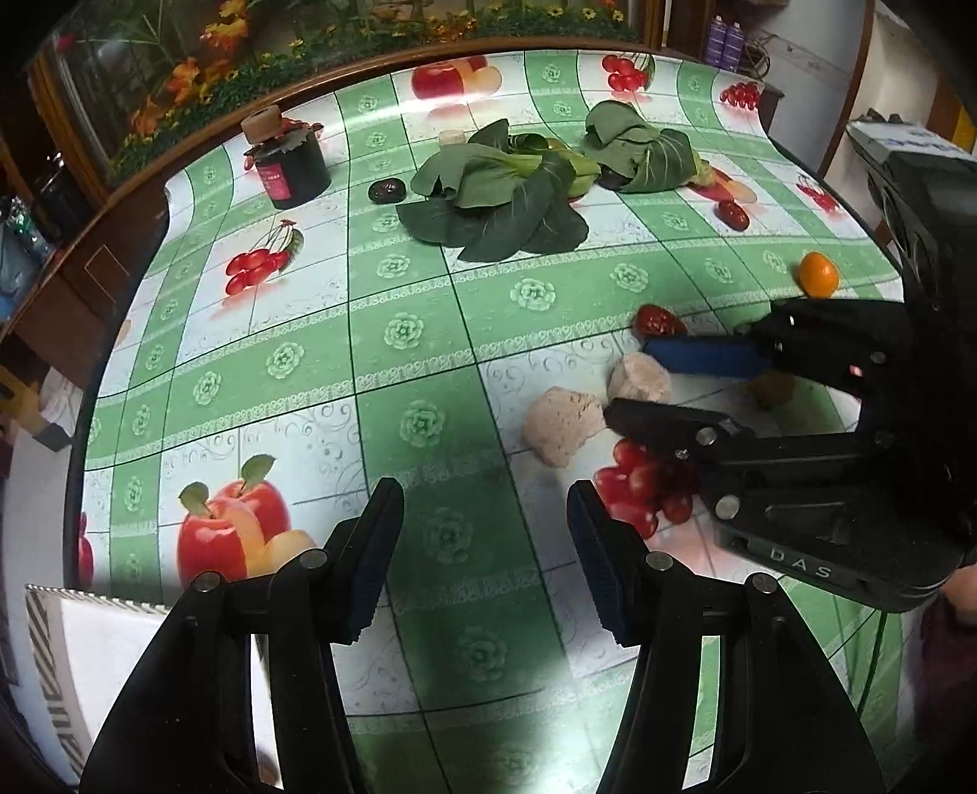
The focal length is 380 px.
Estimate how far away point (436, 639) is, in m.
0.120
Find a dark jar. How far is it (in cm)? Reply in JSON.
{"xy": [286, 152], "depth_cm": 21.7}
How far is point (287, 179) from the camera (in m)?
0.235
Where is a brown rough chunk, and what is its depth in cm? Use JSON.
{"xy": [561, 420], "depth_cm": 14.4}
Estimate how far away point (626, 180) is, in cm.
22.5
